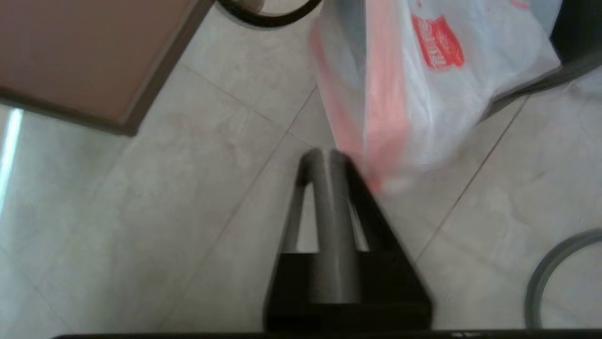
The surface at (91, 190) lies at roughly 27.1 inches from the camera.
distance from the surface at (459, 315) to the surface at (144, 101) is roughly 28.0 inches
As far as I can tell, the surface at (497, 180) is 18.0 inches from the camera.
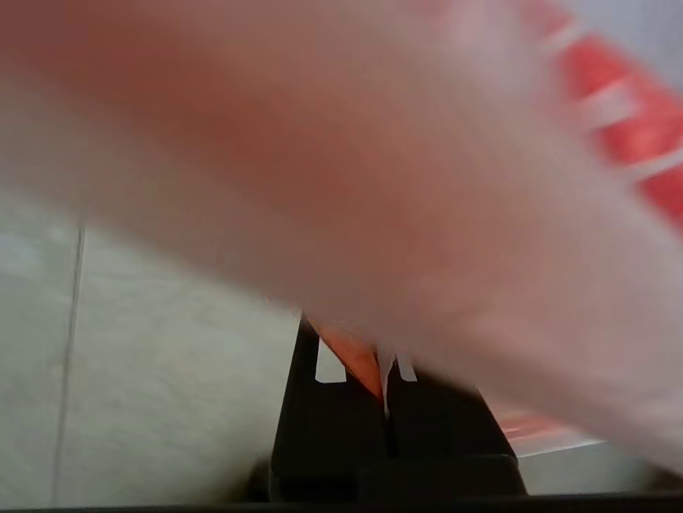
The surface at (230, 288) lies at roughly 15.8 inches from the camera.
distance from the surface at (164, 458) to the surface at (152, 391) is roughly 3.5 inches
As far as I can tell, the surface at (164, 458) is 18.0 inches from the camera.
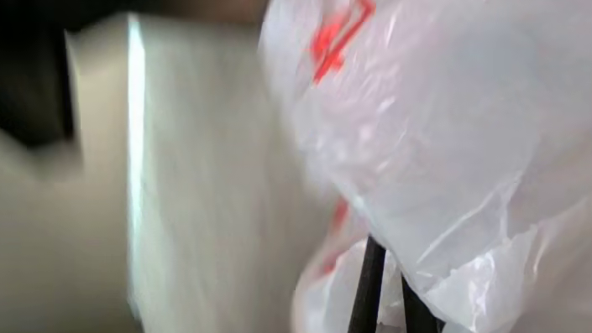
The surface at (187, 136) lies at roughly 36.0 inches from the camera.
distance from the surface at (171, 269) to the surface at (211, 169) is roughly 10.0 inches
As far as I can tell, the surface at (171, 269) is 40.1 inches from the camera.
